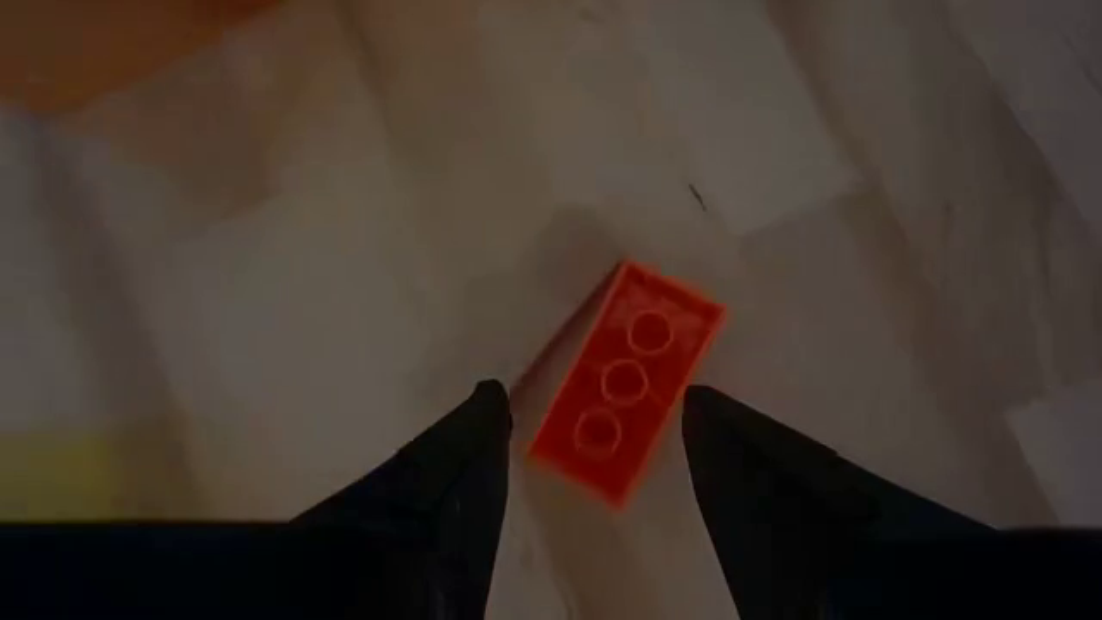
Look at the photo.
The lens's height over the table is one hundred eighty-two millimetres.
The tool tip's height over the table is seventy-one millimetres.
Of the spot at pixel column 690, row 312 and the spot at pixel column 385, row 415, the spot at pixel column 690, row 312 is higher.
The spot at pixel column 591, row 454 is twenty-two millimetres above the table.
